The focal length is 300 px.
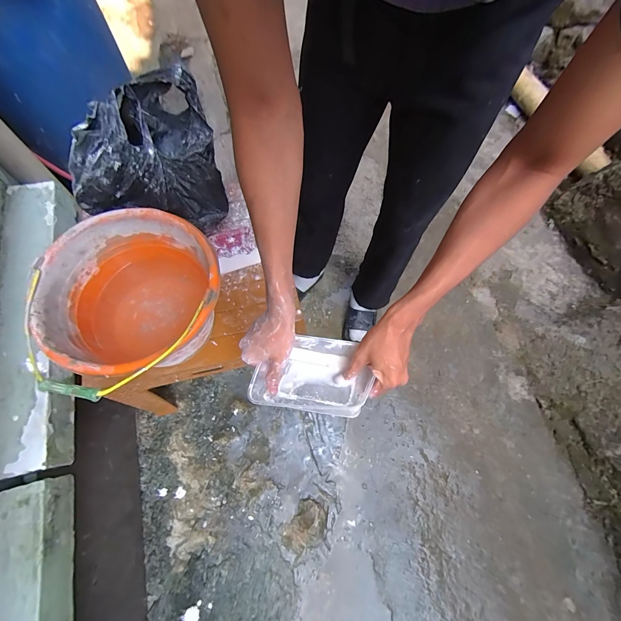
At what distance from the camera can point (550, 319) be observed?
3.597 feet

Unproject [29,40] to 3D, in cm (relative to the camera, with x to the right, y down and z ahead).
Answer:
(-65.1, -62.6, 70.4)

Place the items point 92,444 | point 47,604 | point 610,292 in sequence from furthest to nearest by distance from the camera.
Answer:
1. point 610,292
2. point 92,444
3. point 47,604

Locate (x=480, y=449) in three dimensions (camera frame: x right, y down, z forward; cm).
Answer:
(56.4, 45.9, 100.6)

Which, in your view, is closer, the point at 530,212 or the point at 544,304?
the point at 530,212

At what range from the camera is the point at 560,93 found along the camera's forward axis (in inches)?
11.67

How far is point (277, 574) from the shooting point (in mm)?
853

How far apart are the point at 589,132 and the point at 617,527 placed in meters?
1.175

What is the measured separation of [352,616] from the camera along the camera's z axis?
0.835 m

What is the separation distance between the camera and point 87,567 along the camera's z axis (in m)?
0.612

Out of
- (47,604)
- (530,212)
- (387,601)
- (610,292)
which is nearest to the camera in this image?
(530,212)

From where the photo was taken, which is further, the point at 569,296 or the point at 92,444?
the point at 569,296

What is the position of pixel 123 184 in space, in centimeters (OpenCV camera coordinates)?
(-35.1, -23.7, 57.2)

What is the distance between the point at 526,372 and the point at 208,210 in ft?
3.796

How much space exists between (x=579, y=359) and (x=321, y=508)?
3.182 ft

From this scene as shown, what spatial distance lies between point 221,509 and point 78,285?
73.6 cm

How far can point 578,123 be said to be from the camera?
290mm

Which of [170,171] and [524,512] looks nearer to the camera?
[170,171]

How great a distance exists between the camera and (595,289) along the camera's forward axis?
1.128 m

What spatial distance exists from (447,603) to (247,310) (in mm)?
988

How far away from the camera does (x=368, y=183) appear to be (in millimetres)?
1369

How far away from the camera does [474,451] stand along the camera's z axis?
100.4cm

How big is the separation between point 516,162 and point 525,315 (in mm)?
975
